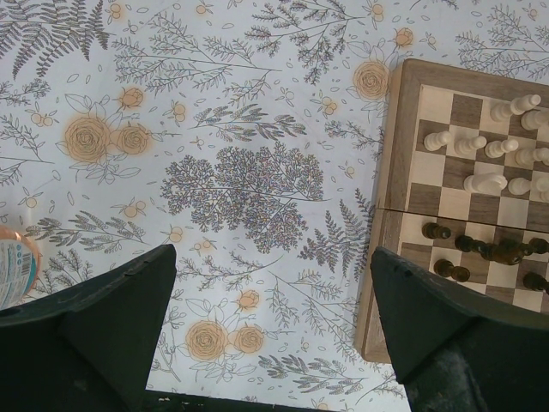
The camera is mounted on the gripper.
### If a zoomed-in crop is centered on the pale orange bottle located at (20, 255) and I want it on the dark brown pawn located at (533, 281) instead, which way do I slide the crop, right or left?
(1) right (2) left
(1) right

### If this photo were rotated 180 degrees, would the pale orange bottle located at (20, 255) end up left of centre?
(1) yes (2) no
(2) no

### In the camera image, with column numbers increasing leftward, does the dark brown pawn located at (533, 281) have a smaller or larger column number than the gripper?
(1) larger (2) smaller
(2) smaller

